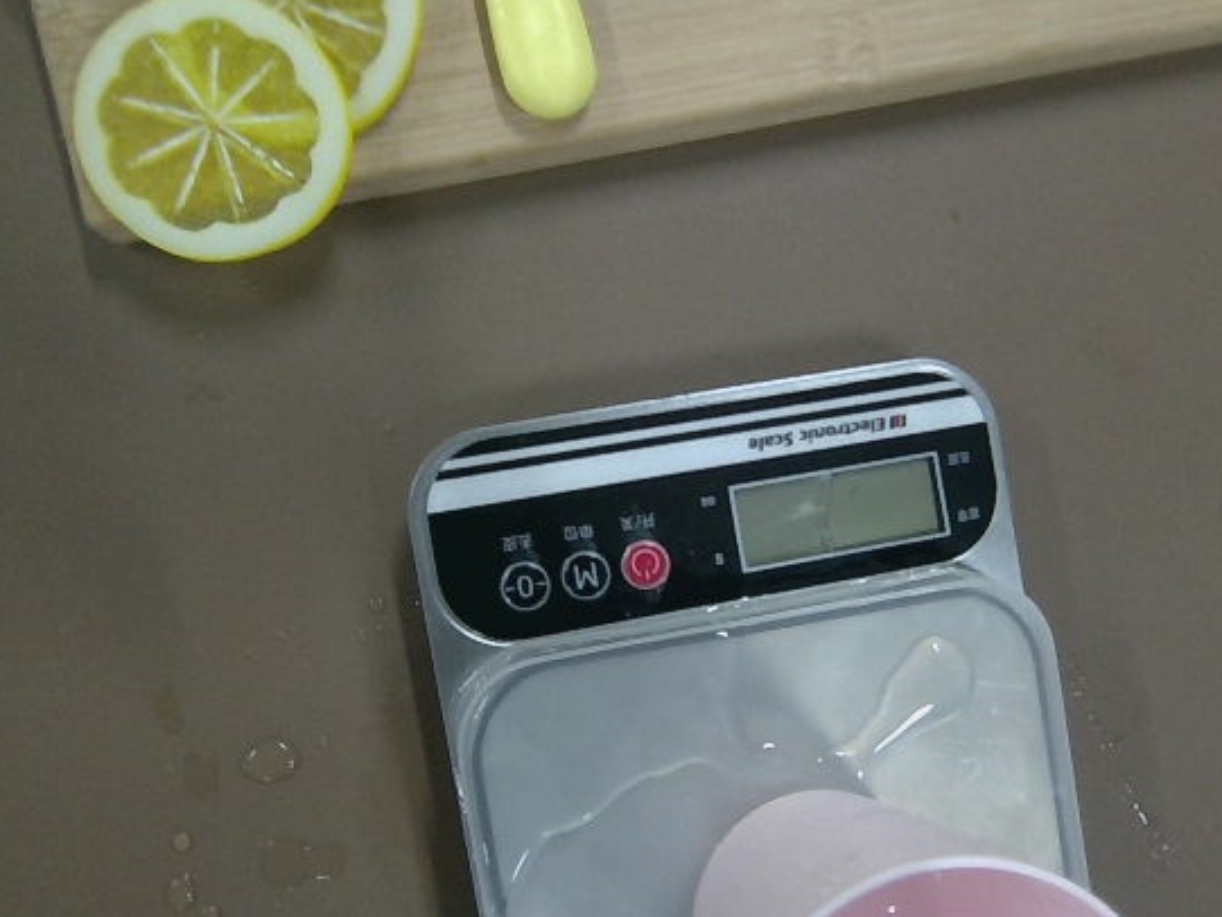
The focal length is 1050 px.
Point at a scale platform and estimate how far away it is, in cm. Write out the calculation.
Pixel: (714, 604)
Edge pixels: (452, 762), (1054, 652)
Size in the image = √((1054 - 452)² + (762 - 652)²) = 612 px
True size ≈ 14.3 cm
Distance = focal length × true size / size in the image = 1050 × 14.3 / 612 = 24.5 cm
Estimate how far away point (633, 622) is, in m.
0.250
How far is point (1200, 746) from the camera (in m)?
0.301
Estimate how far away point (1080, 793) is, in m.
0.295
